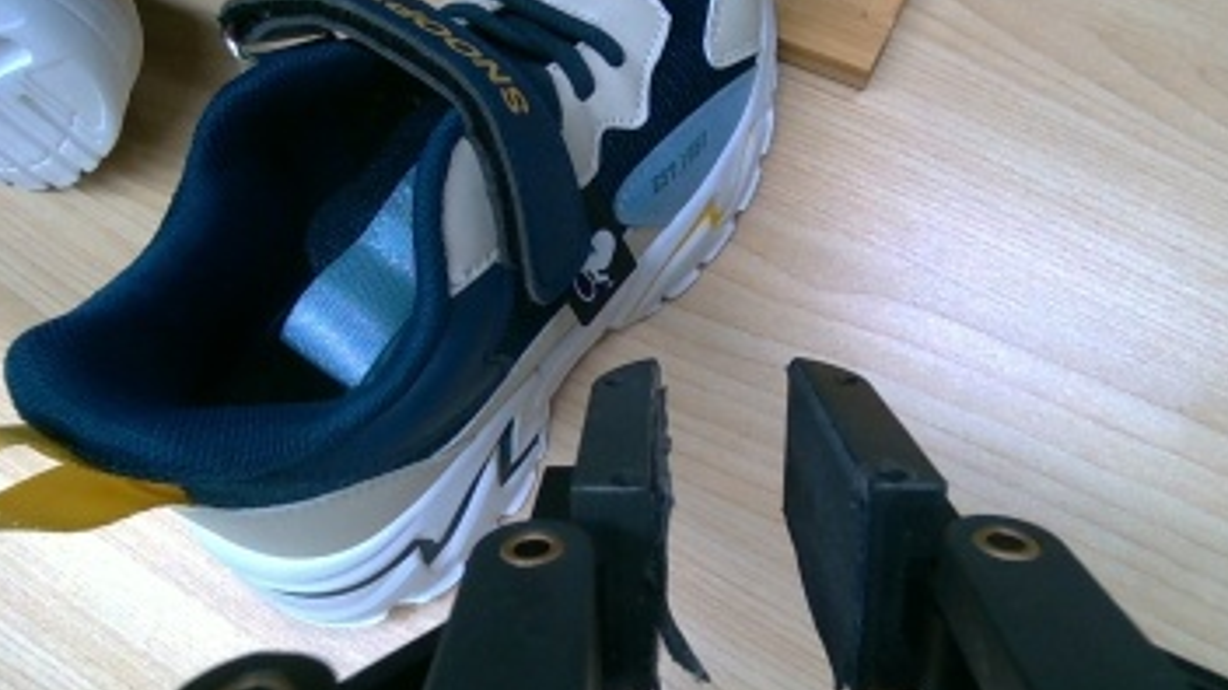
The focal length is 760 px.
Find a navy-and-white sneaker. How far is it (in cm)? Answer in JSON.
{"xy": [470, 166], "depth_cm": 13.9}
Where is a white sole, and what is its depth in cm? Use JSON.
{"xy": [351, 551], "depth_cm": 17.1}
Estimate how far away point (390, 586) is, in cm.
18.7
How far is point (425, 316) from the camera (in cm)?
13.8
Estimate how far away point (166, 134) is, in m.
0.25
